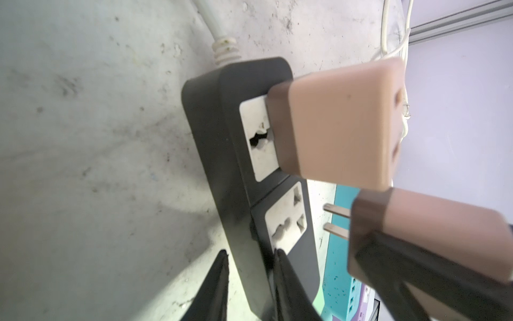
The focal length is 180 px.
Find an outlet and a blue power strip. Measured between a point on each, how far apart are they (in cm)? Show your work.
Outlet: pixel (252, 108), depth ≈ 7.6 cm
Blue power strip: pixel (341, 285), depth ≈ 21.6 cm
Offset across the image ≈ 19.4 cm
Depth offset = 21.6 - 7.6 = 14.0 cm
Distance = √(offset across the image² + depth offset²) = √(19.4² + 14.0²) = 23.9 cm
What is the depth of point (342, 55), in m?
0.209
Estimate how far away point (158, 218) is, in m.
0.083
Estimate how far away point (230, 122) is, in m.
0.070
